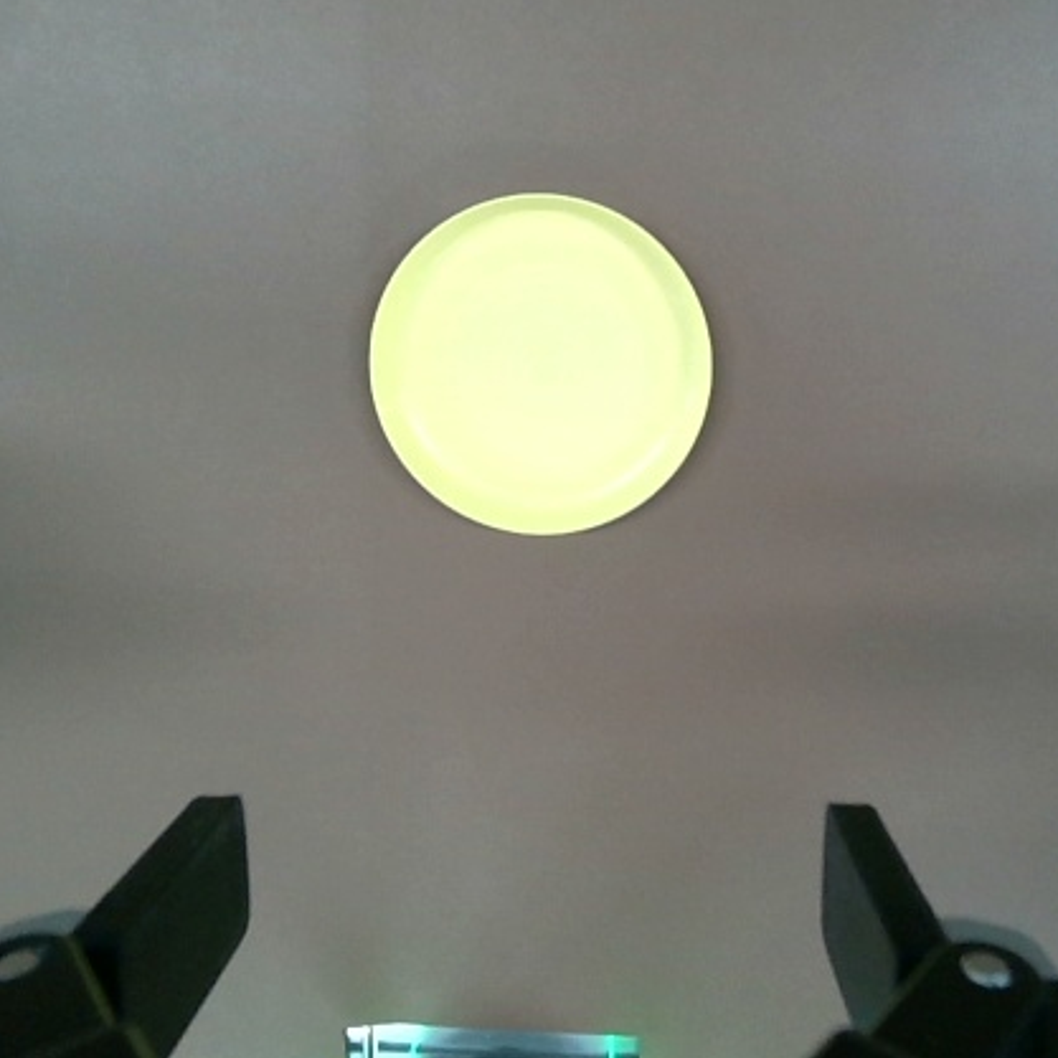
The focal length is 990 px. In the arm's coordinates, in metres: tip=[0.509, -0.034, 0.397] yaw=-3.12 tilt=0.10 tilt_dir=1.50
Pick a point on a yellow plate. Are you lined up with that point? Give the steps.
Yellow plate: at (539, 364)
Going straight down, the gripper lands at: (590, 428)
Gap right in the picture: about -0.028 m
Gap up in the picture: about 0.037 m
Picture right, in the arm's axes = (cos(yaw), sin(yaw)) = (cos(-3.12), sin(-3.12)) = (-1.000, -0.022)
Picture up, in the arm's axes = (-sin(yaw), cos(yaw)) = (0.022, -1.000)
Move = gap right * picture right + gap up * picture up = -0.028 * (-1.000, -0.022) + 0.037 * (0.022, -1.000) = (0.029, -0.036) m
Goal = tip + move = (0.509, -0.034) + (0.029, -0.036) = (0.538, -0.070) m
Length of the move = sqrt(0.029^2 + (-0.036)^2) = 0.046 m
Lined up (within 0.02 m)? 0.046 >= 0.02, so no
